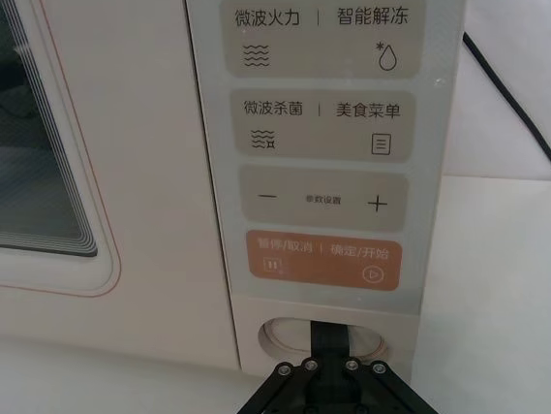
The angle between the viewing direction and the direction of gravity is 60 degrees.
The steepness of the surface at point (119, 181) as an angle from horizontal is 89 degrees.
